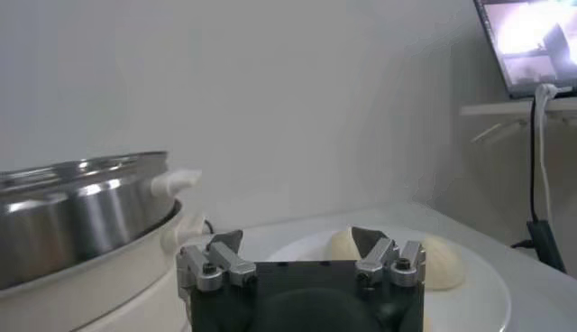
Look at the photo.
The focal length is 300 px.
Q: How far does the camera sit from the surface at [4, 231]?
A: Approximately 22.2 cm.
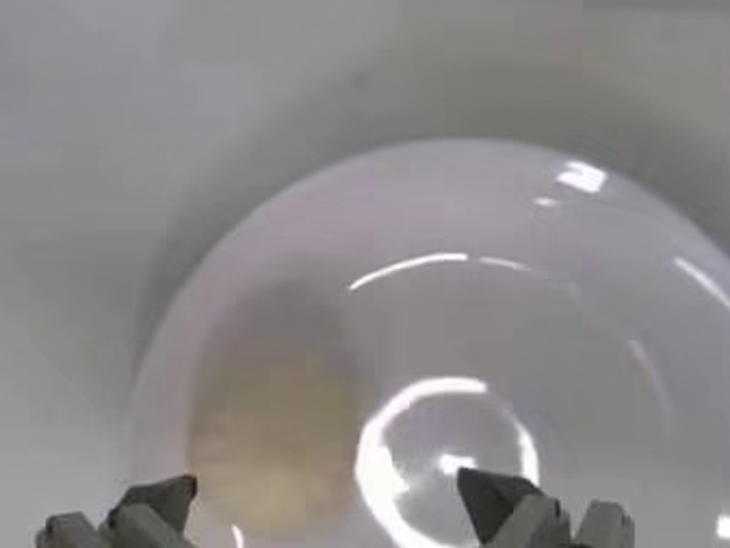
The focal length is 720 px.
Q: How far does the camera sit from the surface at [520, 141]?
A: Approximately 35.9 cm.
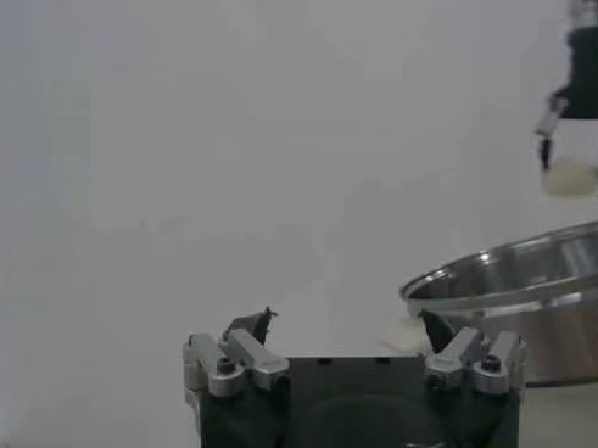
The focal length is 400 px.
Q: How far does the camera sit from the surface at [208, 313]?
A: Approximately 67.2 cm.
